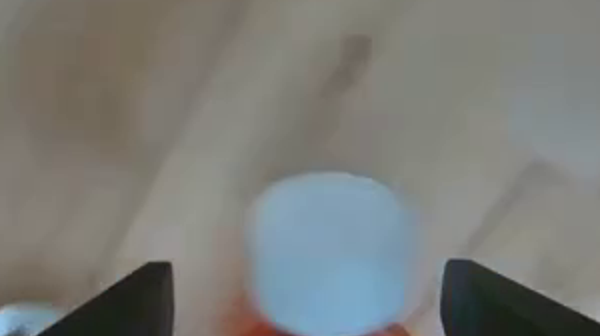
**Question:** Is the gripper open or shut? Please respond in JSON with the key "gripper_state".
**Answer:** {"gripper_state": "open"}

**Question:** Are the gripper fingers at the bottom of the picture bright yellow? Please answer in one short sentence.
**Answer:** No, the gripper fingers are black.

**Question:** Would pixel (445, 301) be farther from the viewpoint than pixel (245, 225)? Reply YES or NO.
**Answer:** NO

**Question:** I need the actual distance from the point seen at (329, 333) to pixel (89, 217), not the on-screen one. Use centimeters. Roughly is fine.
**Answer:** 5

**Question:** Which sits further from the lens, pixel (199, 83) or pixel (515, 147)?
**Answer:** pixel (515, 147)

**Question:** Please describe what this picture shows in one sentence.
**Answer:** The picture is a blurry close-up of a rounded, pale bluish-white object with orange-red visible at its lower edge, set against a brownish-grey, streaked surface, with two dark gripper fingers at the bottom.

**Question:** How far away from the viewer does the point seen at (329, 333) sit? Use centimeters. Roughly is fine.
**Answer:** 14

